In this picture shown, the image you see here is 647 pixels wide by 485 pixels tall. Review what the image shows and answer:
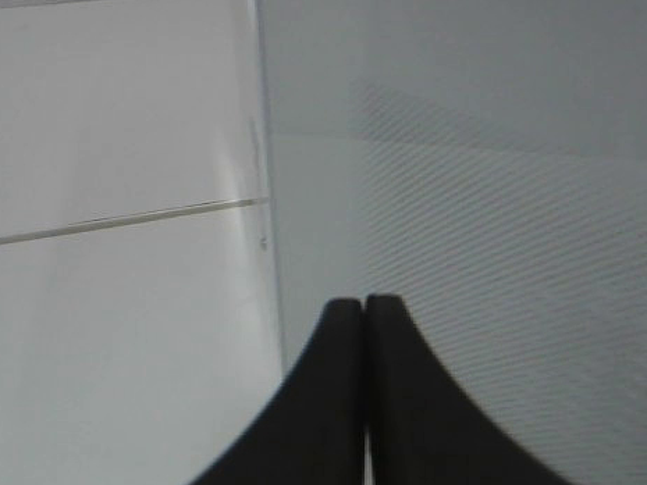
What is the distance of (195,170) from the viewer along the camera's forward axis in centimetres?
56.9

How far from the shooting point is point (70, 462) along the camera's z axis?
1.176 feet

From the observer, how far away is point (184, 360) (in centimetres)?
40.7

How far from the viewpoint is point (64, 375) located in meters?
0.407

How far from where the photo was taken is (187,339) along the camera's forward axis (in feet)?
1.378

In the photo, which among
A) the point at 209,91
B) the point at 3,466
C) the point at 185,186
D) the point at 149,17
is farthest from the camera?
the point at 149,17

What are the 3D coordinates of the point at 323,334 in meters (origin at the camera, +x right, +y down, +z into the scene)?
(0.000, 0.014, 0.104)

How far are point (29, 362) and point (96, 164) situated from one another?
222 millimetres

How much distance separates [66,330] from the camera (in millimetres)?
440

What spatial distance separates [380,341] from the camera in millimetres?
101

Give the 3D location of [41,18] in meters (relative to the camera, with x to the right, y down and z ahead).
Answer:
(-0.360, -0.287, 0.885)

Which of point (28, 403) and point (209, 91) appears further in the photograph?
point (209, 91)

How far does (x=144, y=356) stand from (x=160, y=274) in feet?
0.250

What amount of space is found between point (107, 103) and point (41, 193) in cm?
15.1

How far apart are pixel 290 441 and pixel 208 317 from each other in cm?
36.2

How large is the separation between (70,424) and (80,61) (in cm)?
50.8

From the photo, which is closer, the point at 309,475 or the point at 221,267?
the point at 309,475

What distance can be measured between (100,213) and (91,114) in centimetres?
17.3

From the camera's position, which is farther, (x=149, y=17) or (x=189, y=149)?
(x=149, y=17)

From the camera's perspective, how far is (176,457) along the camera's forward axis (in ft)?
1.163

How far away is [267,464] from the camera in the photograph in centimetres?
7.4

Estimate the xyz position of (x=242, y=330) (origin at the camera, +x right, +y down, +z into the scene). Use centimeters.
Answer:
(-4.8, 5.2, 42.2)

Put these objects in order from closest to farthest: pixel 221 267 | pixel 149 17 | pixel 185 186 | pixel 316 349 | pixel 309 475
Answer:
pixel 309 475
pixel 316 349
pixel 221 267
pixel 185 186
pixel 149 17
